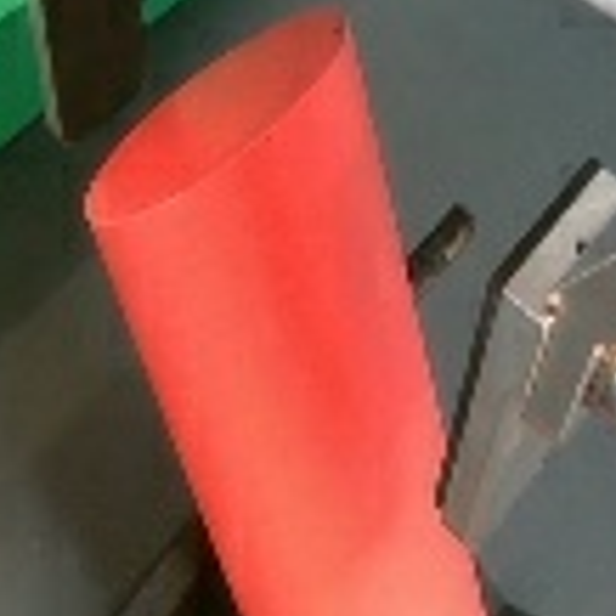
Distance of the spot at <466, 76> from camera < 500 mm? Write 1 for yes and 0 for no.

1

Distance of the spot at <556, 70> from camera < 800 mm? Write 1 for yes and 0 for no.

1

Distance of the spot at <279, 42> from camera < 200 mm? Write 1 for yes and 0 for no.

1

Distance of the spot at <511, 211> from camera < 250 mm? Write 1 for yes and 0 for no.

0

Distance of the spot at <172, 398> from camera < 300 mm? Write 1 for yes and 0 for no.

1

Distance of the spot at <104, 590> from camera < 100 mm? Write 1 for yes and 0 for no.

0

